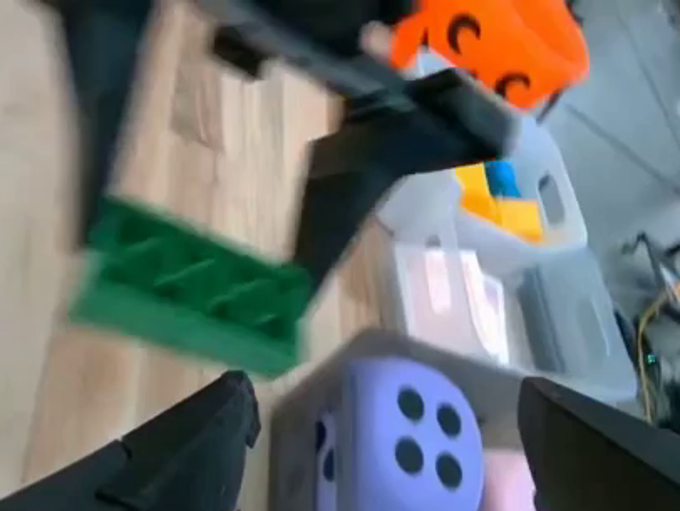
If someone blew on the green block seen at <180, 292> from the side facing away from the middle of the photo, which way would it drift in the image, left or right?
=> Right.
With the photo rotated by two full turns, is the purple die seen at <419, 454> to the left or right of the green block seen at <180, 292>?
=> Right.
